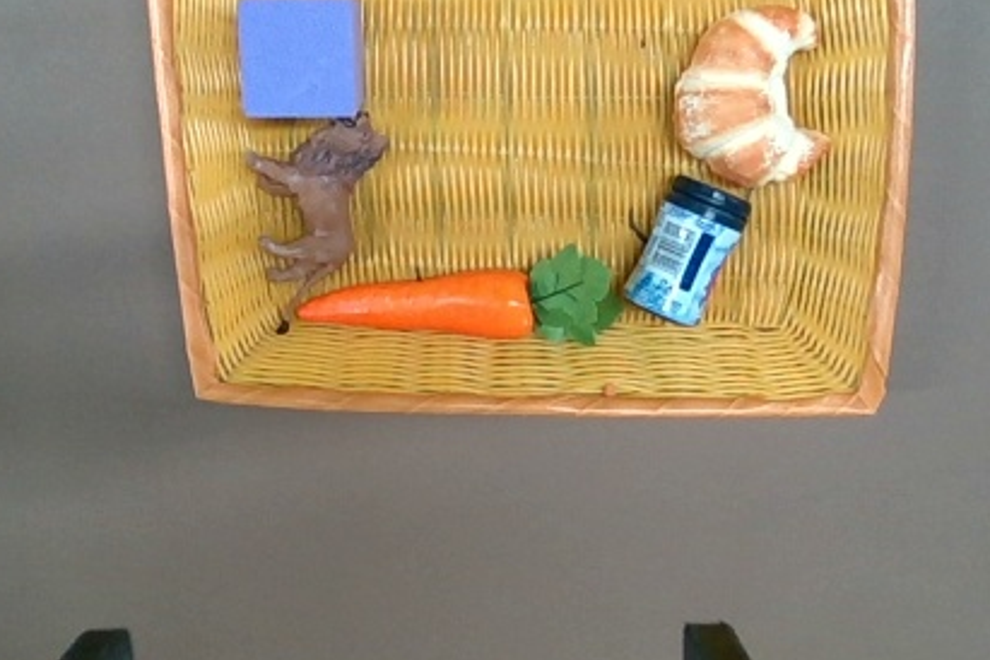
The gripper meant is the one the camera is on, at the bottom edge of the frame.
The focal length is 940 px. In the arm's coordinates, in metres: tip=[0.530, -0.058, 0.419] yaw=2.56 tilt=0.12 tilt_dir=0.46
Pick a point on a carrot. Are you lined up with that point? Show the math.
Carrot: pixel (482, 302)
Spot straight below the gripper: (491, 249)
Gap right in the picture ≈ -0.004 m
Gap up in the picture ≈ -0.027 m
Picture right, in the arm's axes = (cos(yaw), sin(yaw)) = (cos(2.56), sin(2.56)) = (-0.836, 0.549)
Picture up, in the arm's axes = (-sin(yaw), cos(yaw)) = (-0.549, -0.836)
Move = gap right × picture right + gap up × picture up = -0.004 × (-0.836, 0.549) + (-0.027) × (-0.549, -0.836) = (0.018, 0.020) m
Goal = tip + move = (0.530, -0.058) + (0.018, 0.020) = (0.548, -0.038) m
Distance to move = √(0.018² + 0.020²) = 0.027 m
Lined up (within 0.02 m)? 0.027 ≥ 0.02, so no
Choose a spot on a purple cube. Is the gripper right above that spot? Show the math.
Purple cube: pixel (302, 42)
Spot straight below the gripper: (491, 249)
Gap right in the picture ≈ -0.094 m
Gap up in the picture ≈ 0.119 m
Picture right, in the arm's axes = (cos(yaw), sin(yaw)) = (cos(2.56), sin(2.56)) = (-0.836, 0.549)
Picture up, in the arm's axes = (-sin(yaw), cos(yaw)) = (-0.549, -0.836)
Move = gap right × picture right + gap up × picture up = -0.094 × (-0.836, 0.549) + 0.119 × (-0.549, -0.836) = (0.013, -0.151) m
Goal = tip + move = (0.530, -0.058) + (0.013, -0.151) = (0.543, -0.209) m
Distance to move = √(0.013² + (-0.151)²) = 0.152 m
Lined up (within 0.02 m)? 0.152 ≥ 0.02, so no
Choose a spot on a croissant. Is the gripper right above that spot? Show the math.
Croissant: pixel (735, 126)
Spot straight below the gripper: (491, 249)
Gap right in the picture ≈ 0.134 m
Gap up in the picture ≈ 0.073 m
Picture right, in the arm's axes = (cos(yaw), sin(yaw)) = (cos(2.56), sin(2.56)) = (-0.836, 0.549)
Picture up, in the arm's axes = (-sin(yaw), cos(yaw)) = (-0.549, -0.836)
Move = gap right × picture right + gap up × picture up = 0.134 × (-0.836, 0.549) + 0.073 × (-0.549, -0.836) = (-0.152, 0.013) m
Goal = tip + move = (0.530, -0.058) + (-0.152, 0.013) = (0.378, -0.045) m
Distance to move = √((-0.152)² + 0.013²) = 0.153 m
Lined up (within 0.02 m)? 0.153 ≥ 0.02, so no
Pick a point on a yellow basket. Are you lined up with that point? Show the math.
Yellow basket: pixel (535, 6)
Spot straight below the gripper: (491, 249)
Gap right in the picture ≈ 0.027 m
Gap up in the picture ≈ 0.141 m
Picture right, in the arm's axes = (cos(yaw), sin(yaw)) = (cos(2.56), sin(2.56)) = (-0.836, 0.549)
Picture up, in the arm's axes = (-sin(yaw), cos(yaw)) = (-0.549, -0.836)
Move = gap right × picture right + gap up × picture up = 0.027 × (-0.836, 0.549) + 0.141 × (-0.549, -0.836) = (-0.100, -0.103) m
Goal = tip + move = (0.530, -0.058) + (-0.100, -0.103) = (0.430, -0.161) m
Distance to move = √((-0.100)² + (-0.103)²) = 0.144 m
Lined up (within 0.02 m)? 0.144 ≥ 0.02, so no
